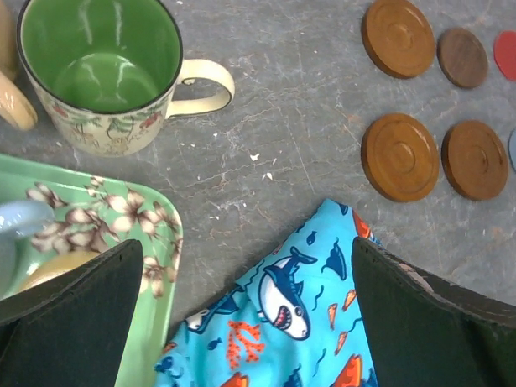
Is the blue fish-print cloth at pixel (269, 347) leftwards compared to the claw? Answer yes or no.
no
How far do I need to slide sideways to line up with the green-lined mug? I need it in cm.
left: 12.5cm
How far apart are the jaw tips and the ringed brown coaster at pixel (398, 147)? I need it in cm.
35.2cm
I need the approach-axis distance from the fingertips to the green-lined mug. I need it in cm.
21.9cm
What is the forward (approach-axis) distance from the jaw tips to the blue fish-print cloth? I need it in cm.
2.5cm
